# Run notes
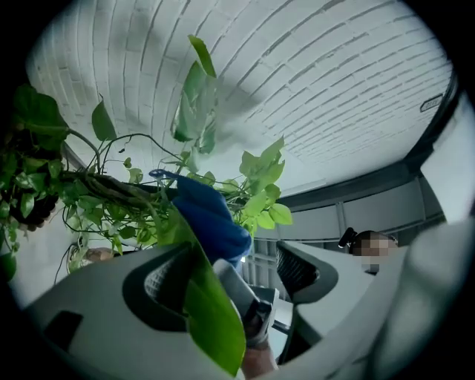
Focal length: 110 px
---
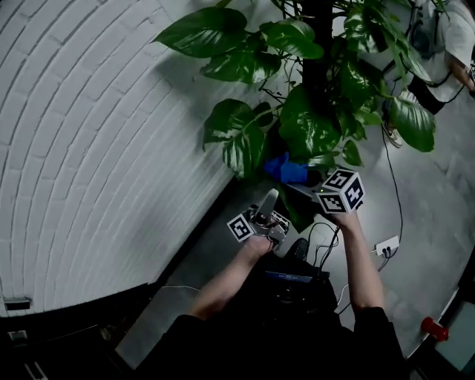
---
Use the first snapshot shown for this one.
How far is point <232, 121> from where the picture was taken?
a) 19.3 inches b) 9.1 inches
a)
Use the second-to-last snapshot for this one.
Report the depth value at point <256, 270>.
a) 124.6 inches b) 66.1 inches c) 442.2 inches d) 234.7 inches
a)
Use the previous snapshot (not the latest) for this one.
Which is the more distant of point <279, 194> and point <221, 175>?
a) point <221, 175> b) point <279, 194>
a)
